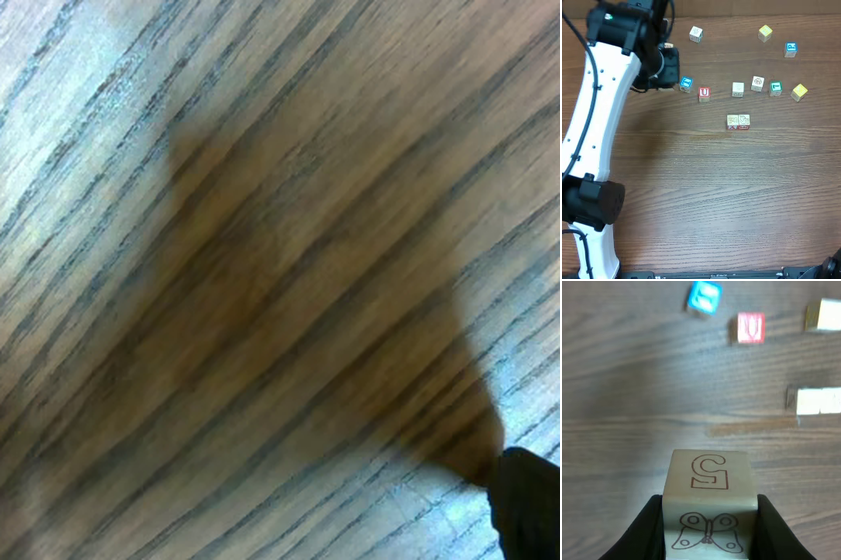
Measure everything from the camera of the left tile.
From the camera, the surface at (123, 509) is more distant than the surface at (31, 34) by 2.2 cm.
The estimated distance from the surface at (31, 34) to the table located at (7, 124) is 1.4 cm.
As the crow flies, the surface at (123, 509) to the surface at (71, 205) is 5.8 cm.
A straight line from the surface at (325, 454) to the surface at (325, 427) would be 0.6 cm long.
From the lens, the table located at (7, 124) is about 7.7 cm away.
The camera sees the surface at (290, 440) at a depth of 9.5 cm.
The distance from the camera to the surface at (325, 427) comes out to 9.5 cm.
